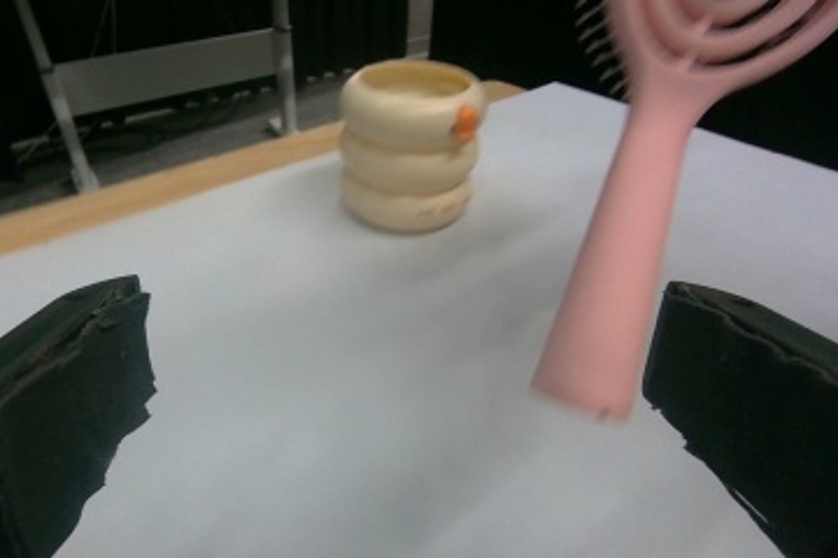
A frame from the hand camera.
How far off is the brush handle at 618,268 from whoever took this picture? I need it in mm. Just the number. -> 161
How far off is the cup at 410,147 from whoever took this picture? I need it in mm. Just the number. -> 333
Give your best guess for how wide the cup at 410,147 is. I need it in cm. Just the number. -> 9.7
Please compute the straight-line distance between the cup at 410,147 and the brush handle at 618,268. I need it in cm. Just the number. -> 19.6
